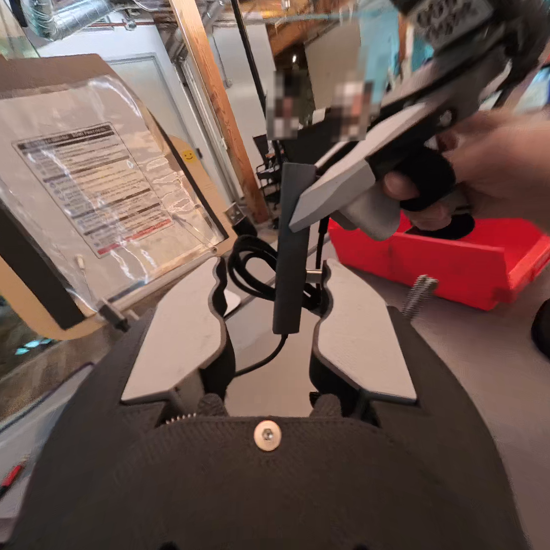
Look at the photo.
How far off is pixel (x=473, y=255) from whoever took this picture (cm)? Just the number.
27.3
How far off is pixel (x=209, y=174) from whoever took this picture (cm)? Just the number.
400.1
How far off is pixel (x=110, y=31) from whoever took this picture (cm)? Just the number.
285.2
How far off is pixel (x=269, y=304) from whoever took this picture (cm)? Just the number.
47.0
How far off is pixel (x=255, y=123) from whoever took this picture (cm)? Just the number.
496.7
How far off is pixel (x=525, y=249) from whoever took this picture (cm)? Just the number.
37.6
